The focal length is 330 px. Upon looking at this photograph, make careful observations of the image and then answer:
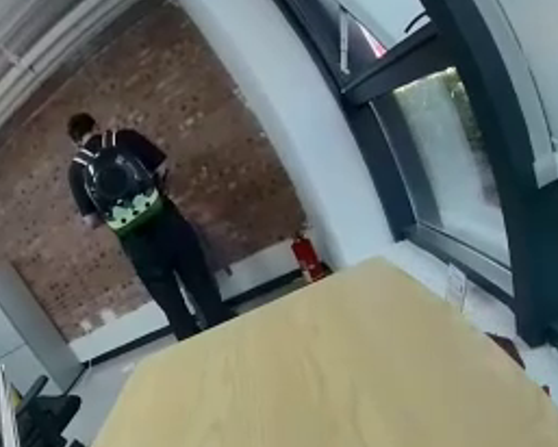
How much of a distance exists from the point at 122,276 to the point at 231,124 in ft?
5.22

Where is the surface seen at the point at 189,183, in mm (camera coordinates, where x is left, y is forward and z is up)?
(691, 2726, 345)

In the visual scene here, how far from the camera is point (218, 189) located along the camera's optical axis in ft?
9.04

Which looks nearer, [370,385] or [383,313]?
[370,385]

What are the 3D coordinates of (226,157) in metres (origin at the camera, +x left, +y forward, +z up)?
(0.385, 2.736, 0.527)

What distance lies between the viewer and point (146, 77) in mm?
2583

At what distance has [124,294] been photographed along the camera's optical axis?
276.5cm

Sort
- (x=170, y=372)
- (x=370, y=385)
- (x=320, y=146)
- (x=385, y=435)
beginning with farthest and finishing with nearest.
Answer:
(x=320, y=146) → (x=170, y=372) → (x=370, y=385) → (x=385, y=435)

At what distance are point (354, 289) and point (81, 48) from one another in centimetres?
298.2

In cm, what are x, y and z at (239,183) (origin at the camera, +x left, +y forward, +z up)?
(29.7, 277.0, 32.1)

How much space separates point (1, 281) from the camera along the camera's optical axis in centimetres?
225.4

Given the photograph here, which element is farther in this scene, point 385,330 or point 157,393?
point 157,393

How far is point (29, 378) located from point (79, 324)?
2.536ft

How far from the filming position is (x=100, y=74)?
2.53 metres

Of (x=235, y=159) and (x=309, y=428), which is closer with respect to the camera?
(x=309, y=428)

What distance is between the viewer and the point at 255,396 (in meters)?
0.43

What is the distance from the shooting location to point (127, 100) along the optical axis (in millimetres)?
2587

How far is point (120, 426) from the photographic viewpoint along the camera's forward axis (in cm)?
46.1

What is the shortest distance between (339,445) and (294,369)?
6.54 inches

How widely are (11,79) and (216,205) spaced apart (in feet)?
6.24

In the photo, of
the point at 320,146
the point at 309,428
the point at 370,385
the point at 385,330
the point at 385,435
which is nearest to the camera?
the point at 385,435

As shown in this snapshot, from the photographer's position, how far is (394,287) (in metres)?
0.58

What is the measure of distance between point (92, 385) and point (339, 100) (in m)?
2.78
